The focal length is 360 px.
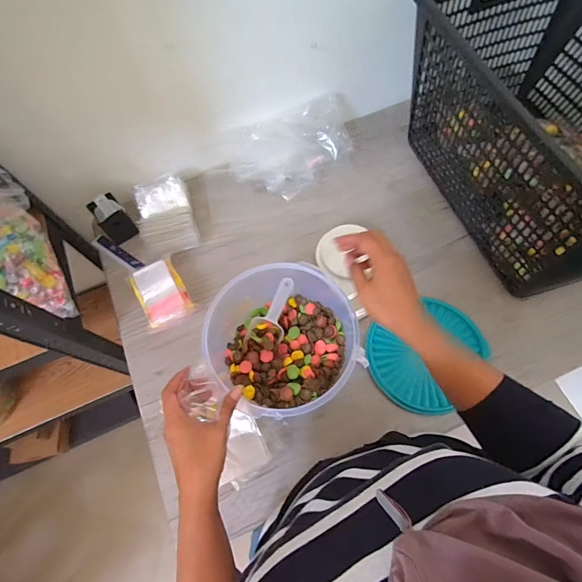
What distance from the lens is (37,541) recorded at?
4.068 ft

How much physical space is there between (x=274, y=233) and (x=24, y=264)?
441 millimetres

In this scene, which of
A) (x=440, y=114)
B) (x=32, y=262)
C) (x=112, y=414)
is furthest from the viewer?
(x=112, y=414)

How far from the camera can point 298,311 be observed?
0.598m

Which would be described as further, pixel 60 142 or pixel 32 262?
pixel 60 142

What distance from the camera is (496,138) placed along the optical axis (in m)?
0.515

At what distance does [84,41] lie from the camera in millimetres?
599

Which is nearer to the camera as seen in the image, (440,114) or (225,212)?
(440,114)

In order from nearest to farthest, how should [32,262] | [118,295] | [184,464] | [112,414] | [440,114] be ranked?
[184,464] < [32,262] < [440,114] < [118,295] < [112,414]

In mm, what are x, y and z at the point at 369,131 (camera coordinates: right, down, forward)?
(180, -369, 826)

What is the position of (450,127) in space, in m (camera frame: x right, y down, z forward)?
(0.272, -0.278, 0.610)

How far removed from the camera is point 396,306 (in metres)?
0.396

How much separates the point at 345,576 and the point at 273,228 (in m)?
0.636

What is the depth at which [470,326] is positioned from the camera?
0.653m

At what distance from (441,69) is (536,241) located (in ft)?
1.015

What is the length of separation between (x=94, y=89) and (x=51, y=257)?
12.33 inches

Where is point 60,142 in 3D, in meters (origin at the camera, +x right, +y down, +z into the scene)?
(-0.418, -0.269, 0.651)

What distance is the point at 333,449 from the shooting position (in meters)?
0.604

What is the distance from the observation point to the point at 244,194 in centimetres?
78.9

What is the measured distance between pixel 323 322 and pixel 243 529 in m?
0.358

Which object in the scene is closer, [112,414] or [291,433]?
[291,433]

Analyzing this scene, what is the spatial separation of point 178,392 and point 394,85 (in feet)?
2.587

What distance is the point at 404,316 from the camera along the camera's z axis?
0.395m
